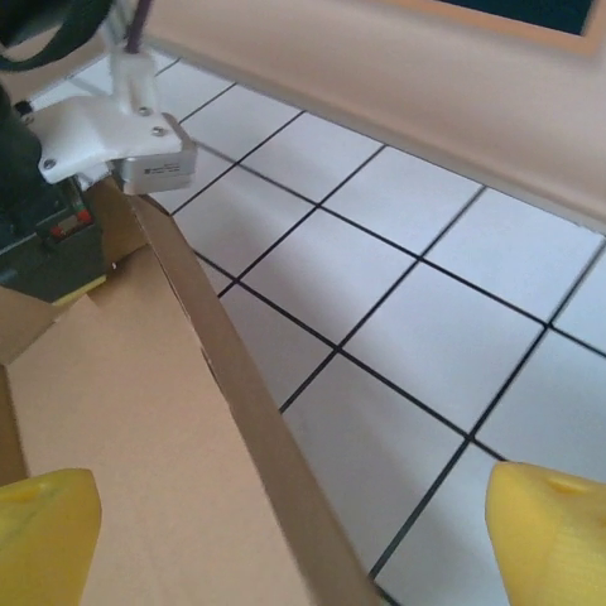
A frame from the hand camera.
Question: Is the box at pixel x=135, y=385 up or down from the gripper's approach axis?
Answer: down

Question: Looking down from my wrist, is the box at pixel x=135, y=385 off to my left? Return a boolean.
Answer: true

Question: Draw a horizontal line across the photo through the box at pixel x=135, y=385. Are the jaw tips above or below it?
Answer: below

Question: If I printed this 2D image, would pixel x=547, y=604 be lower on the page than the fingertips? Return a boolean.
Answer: true

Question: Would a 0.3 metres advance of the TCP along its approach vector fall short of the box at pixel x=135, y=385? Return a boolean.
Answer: false

